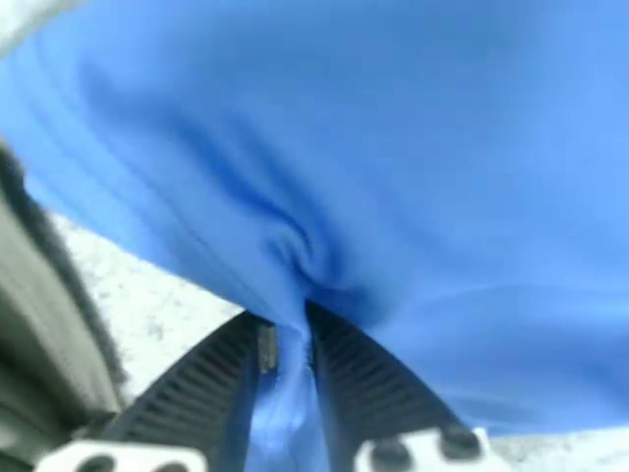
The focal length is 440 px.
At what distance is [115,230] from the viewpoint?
10.7 cm

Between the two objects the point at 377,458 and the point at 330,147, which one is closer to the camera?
the point at 377,458

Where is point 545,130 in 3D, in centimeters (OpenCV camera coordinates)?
(5.4, -2.5, 10.3)

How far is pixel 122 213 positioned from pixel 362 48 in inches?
2.60

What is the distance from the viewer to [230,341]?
10.8 centimetres

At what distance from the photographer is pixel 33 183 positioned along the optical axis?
102 mm

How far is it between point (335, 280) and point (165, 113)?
2.37 inches

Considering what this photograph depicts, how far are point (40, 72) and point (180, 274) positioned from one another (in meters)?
0.055

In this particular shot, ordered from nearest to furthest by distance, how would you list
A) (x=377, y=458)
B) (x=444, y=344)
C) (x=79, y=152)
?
(x=377, y=458), (x=79, y=152), (x=444, y=344)

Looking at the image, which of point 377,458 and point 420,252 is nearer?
point 377,458

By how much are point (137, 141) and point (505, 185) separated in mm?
87

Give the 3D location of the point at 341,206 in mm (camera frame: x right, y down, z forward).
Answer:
(7, -8, 110)

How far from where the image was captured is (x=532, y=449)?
17.6 cm

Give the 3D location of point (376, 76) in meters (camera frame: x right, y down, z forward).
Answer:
(0.014, -0.035, 0.097)

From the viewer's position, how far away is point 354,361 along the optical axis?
0.332 ft

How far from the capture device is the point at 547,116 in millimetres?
102

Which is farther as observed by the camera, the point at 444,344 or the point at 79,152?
the point at 444,344

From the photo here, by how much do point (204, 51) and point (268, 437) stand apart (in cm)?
11.7

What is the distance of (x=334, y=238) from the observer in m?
0.115

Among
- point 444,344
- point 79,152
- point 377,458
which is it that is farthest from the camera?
point 444,344

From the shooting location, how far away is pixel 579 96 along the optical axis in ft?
0.328

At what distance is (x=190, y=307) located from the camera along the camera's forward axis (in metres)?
0.127
